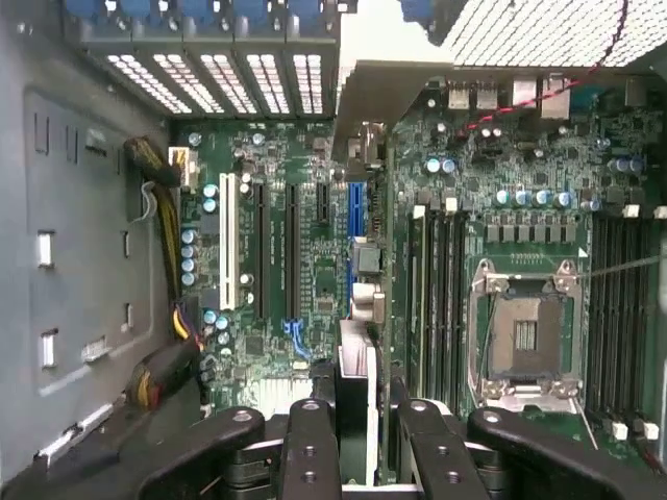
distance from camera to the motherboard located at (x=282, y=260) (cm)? 27.1 cm
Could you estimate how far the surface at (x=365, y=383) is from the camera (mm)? 121 mm
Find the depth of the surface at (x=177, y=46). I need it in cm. 16.6 cm
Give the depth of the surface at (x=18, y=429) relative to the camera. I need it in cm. 13.9 cm
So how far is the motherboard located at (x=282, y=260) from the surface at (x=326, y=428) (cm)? 18.1 cm
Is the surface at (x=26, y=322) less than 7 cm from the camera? No
